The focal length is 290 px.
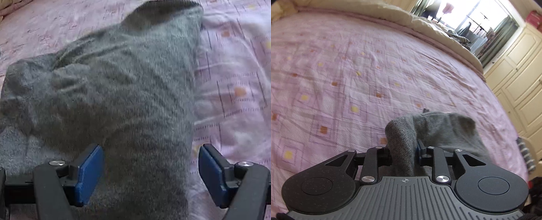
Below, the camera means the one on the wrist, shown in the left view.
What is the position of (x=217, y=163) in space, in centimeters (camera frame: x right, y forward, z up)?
(3.2, 10.9, -2.1)

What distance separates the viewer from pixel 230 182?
9.6 centimetres

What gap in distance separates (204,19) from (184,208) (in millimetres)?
232

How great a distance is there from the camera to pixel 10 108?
29.2cm

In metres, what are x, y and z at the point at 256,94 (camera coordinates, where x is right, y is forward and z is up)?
(0.096, 0.218, 0.011)

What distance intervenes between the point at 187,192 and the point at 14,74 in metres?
0.253

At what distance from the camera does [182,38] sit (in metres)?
0.255

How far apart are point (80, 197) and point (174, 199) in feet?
0.276

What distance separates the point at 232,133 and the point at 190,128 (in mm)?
34

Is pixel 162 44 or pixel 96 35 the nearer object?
pixel 162 44

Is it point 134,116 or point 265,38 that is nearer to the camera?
point 134,116

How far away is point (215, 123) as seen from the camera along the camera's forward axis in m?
0.219

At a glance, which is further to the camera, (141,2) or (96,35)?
(141,2)

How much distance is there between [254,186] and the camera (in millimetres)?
81

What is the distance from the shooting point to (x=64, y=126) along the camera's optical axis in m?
0.241

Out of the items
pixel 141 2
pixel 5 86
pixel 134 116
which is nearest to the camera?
pixel 134 116

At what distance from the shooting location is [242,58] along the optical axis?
0.249 metres

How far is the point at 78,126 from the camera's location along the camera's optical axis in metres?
0.230

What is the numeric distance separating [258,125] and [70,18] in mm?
461

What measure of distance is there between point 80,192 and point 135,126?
0.328 feet

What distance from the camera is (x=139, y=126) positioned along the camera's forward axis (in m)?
0.193

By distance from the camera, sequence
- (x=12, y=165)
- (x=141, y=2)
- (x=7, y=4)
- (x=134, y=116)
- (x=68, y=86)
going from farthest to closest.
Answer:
(x=7, y=4), (x=141, y=2), (x=68, y=86), (x=12, y=165), (x=134, y=116)

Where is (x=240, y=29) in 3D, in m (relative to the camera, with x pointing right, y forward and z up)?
(0.107, 0.276, 0.081)
